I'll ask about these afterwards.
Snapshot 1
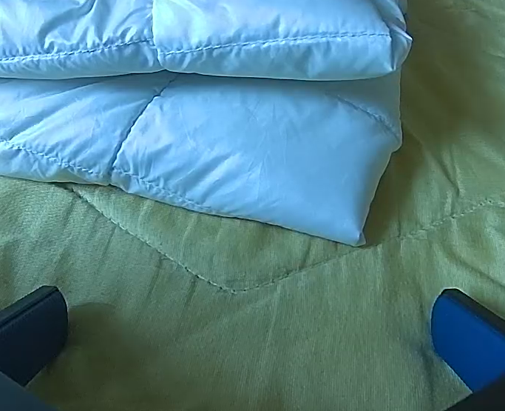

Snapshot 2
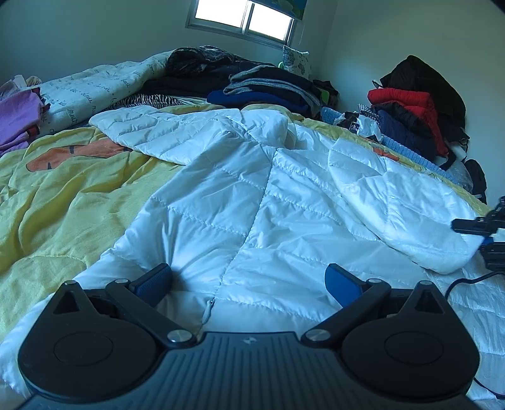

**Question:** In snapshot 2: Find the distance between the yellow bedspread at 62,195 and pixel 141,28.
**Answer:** Around 1.76 metres.

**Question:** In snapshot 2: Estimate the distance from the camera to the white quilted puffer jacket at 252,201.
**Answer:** I'd estimate 0.19 metres.

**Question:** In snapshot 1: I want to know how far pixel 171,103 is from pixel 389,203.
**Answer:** Close to 0.08 metres.

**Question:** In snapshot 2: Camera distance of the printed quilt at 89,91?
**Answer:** It's 0.44 metres away.

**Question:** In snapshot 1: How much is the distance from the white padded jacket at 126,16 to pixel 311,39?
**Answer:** I'd say 0.06 metres.

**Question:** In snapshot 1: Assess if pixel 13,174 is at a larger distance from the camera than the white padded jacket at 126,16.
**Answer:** Yep

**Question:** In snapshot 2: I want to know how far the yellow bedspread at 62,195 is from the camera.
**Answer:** That's 0.18 metres.

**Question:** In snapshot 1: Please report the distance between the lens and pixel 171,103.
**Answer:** Pixel 171,103 sits about 0.17 metres away.

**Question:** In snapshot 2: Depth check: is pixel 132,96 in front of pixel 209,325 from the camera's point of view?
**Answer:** Nope

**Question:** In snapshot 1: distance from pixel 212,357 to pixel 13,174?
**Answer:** About 0.10 metres apart.

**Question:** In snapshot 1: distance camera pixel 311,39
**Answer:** 0.16 metres from the camera.

